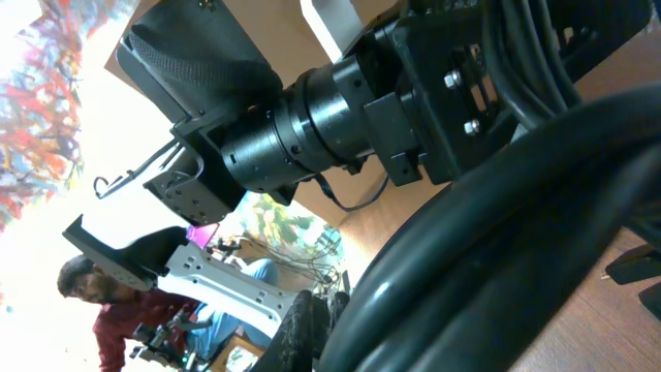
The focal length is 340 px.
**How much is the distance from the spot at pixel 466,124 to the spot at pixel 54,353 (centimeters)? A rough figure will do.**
~392 centimeters

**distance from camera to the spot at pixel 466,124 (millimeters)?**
~126 millimeters

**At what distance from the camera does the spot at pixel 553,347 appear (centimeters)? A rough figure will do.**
~34 centimeters

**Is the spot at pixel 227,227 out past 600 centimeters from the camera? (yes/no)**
no

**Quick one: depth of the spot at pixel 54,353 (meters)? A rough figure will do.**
~2.85 meters

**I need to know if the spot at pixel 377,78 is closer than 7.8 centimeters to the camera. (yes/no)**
no

